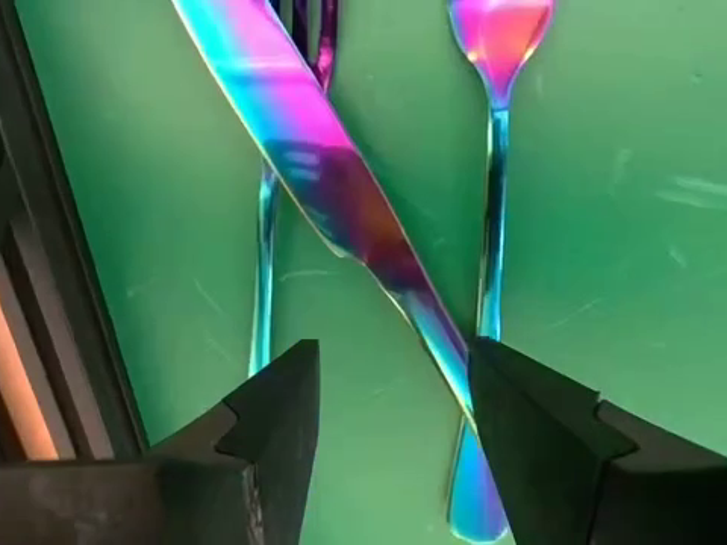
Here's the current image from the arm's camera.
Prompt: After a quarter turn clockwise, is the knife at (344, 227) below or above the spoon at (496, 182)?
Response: above

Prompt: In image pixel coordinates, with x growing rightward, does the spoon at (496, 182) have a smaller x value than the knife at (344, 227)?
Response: no

